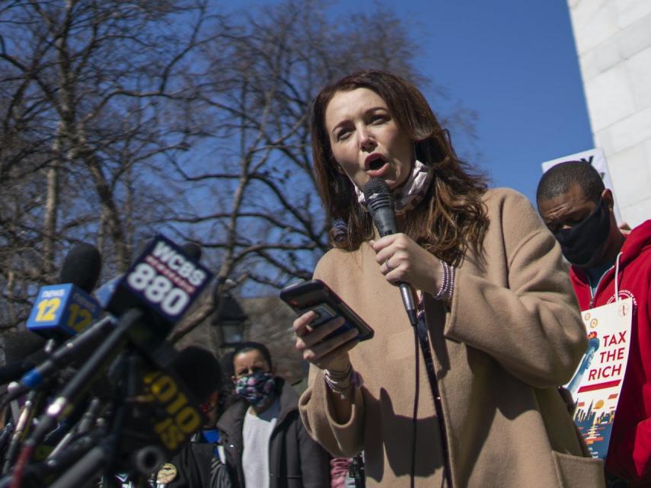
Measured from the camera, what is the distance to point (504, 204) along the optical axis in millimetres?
2587

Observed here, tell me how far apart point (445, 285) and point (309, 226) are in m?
15.0

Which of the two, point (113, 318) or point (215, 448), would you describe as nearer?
point (113, 318)

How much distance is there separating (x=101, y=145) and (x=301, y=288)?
8.87 meters

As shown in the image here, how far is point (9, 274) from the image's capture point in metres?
9.50

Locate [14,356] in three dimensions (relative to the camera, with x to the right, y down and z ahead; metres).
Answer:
(-0.84, 0.31, 2.44)

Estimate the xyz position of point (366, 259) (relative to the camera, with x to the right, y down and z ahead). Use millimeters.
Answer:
(127, 47, 2780)

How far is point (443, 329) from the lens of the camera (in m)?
2.47

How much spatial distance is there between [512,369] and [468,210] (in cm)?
51

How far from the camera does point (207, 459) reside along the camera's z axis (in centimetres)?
619

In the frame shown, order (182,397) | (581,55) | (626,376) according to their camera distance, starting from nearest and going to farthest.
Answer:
(182,397) < (626,376) < (581,55)

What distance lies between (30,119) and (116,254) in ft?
6.43

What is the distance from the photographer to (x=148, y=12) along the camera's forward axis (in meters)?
11.0

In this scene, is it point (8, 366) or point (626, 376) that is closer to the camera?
point (8, 366)

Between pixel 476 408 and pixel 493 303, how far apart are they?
297 millimetres

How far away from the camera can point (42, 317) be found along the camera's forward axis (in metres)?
2.02

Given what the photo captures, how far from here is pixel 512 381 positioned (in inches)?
95.6

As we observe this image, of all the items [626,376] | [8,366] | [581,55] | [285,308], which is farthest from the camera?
[285,308]

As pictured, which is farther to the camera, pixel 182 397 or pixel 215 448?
pixel 215 448

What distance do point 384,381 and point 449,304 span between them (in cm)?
34

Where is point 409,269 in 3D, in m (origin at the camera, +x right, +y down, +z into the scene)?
(0.21, 0.06, 2.22)

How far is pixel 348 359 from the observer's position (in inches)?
97.5

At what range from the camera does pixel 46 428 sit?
149cm
